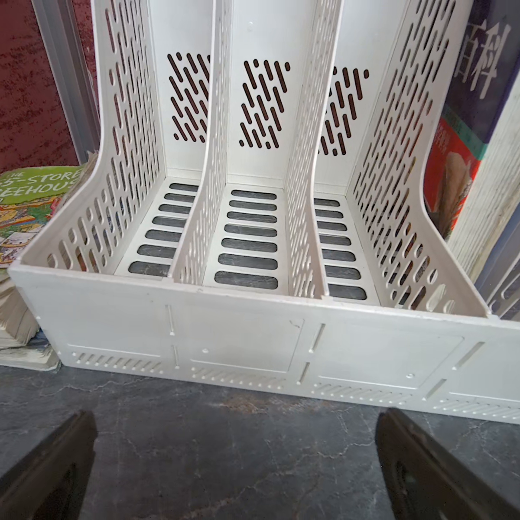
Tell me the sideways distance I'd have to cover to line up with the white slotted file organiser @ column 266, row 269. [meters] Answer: 0.029 m right to line up with the white slotted file organiser @ column 266, row 269.
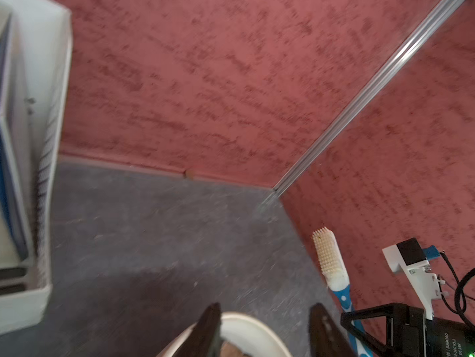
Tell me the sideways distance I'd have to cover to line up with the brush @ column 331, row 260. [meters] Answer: 0.103 m right to line up with the brush @ column 331, row 260.
